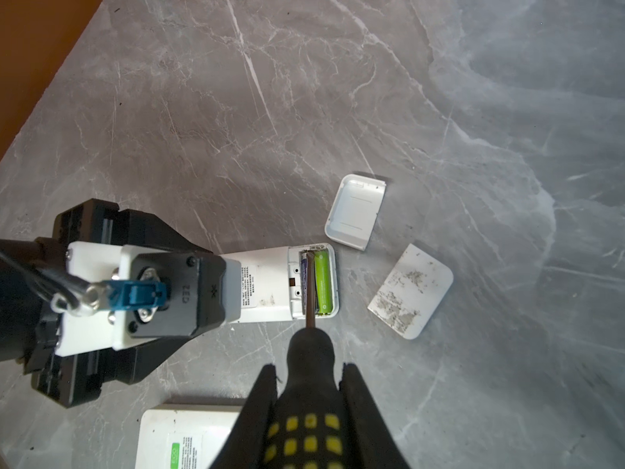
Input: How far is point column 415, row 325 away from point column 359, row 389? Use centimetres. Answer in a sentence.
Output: Point column 359, row 389 lies at a distance from point column 415, row 325 of about 11.5cm.
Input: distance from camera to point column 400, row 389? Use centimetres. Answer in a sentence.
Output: Measured from the camera, point column 400, row 389 is 18.0cm away.
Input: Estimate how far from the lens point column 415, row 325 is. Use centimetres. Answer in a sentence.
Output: From where the picture was taken, point column 415, row 325 is about 17.9cm away.
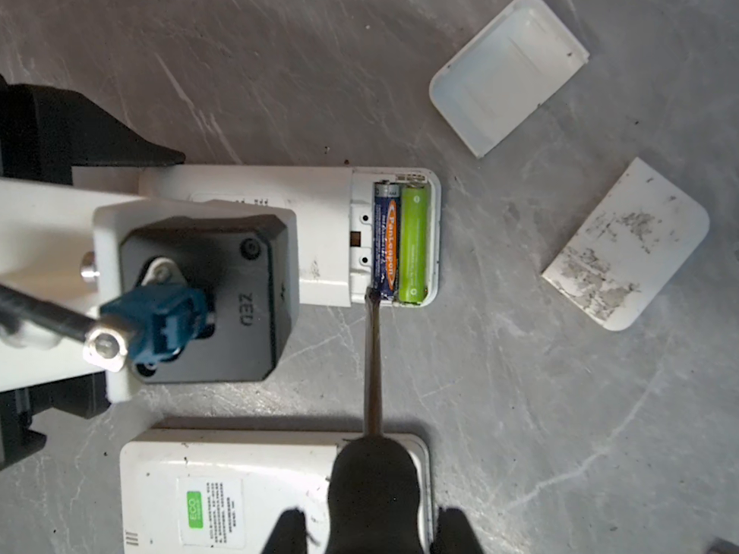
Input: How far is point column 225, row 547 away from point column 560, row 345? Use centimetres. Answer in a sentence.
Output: Point column 560, row 345 lies at a distance from point column 225, row 547 of about 16.2cm.
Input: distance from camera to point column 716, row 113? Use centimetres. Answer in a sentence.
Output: Measured from the camera, point column 716, row 113 is 19.1cm away.
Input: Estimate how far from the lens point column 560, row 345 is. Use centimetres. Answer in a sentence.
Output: From where the picture was taken, point column 560, row 345 is about 20.8cm away.
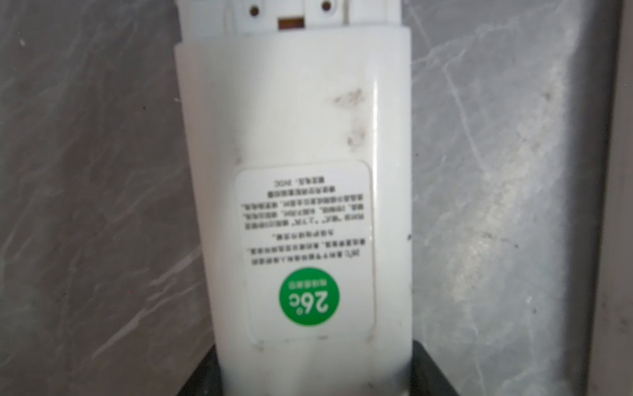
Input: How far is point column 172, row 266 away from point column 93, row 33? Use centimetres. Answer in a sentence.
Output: Point column 93, row 33 lies at a distance from point column 172, row 266 of about 7.1cm.
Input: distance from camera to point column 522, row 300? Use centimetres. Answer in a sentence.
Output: Measured from the camera, point column 522, row 300 is 9.0cm away.
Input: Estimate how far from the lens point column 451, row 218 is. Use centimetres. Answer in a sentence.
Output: From where the picture was taken, point column 451, row 218 is about 8.7cm away.
